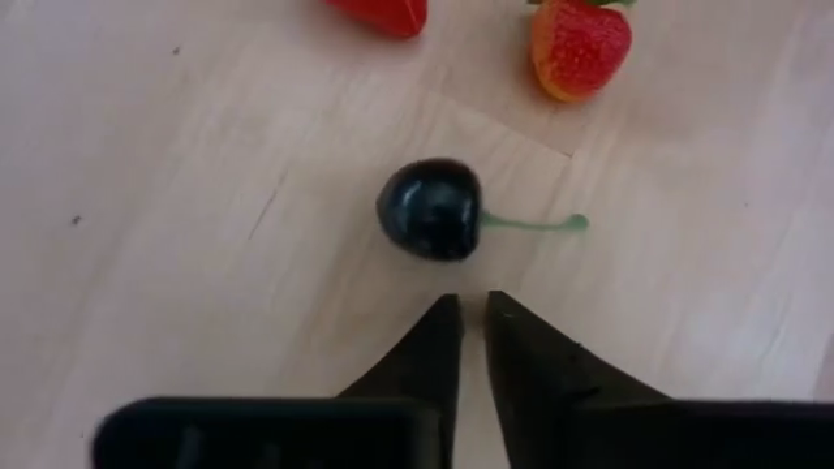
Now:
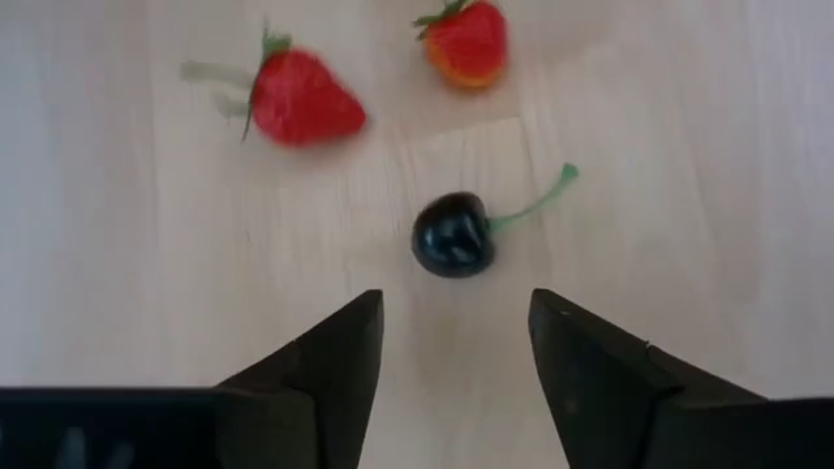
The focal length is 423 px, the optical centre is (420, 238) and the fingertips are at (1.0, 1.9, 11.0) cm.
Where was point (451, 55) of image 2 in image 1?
[559, 43]
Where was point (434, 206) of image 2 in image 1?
[438, 161]
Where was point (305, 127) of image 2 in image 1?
out of view
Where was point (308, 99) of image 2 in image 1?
out of view
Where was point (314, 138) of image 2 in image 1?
[346, 8]
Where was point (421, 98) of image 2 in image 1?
[487, 63]
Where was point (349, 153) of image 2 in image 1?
[373, 56]
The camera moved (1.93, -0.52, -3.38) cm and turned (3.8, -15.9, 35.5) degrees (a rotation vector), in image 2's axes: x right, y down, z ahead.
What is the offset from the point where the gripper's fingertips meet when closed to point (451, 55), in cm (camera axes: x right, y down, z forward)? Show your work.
Match in image 1: (559, 43)
Lens distortion: small
Without the rotation = (559, 43) rotated by (-3.8, 15.9, -35.5) degrees = (541, -24)
Parallax in x = 541 - 451 = 90 px
Pixels from centre = 541 - 420 = 121 px
Depth = (focal length × move right - pixels from centre × move ahead) / parallax = (423 × 1.93 - 121 × (-3.38)) / 90 = (816.39 - (-408.98)) / 90 = 1225.37 / 90 = 13.6 cm
Right of the camera = (x - centre x) × depth / focal length = (451 - 420) × 13.6 / 423 = 1.0 cm
Down from the camera = (y - centre y) × depth / focal length = (55 - 238) × 13.6 / 423 = -5.9 cm
From the fingertips = (right, down, depth) - fingertips = (1.0, -5.9, 13.6) - (1.0, 1.9, 11.0) = (0.0, -7.8, 2.6) cm
Would closing now pinch that exact spot? no
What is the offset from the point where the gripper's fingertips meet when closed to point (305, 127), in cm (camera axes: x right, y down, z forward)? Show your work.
Match in image 1: out of view, so can't triangulate
Estimated depth ≈ 13.6 cm
Right of the camera = (x - centre x) × depth / focal length = (305 - 420) × 13.6 / 423 = -3.7 cm
Down from the camera = (y - centre y) × depth / focal length = (127 - 238) × 13.6 / 423 = -3.6 cm
From the fingertips = (right, down, depth) - fingertips = (-3.7, -3.6, 13.6) - (1.0, 1.9, 11.0) = (-4.7, -5.5, 2.6) cm
Would closing now pinch that exact spot? no
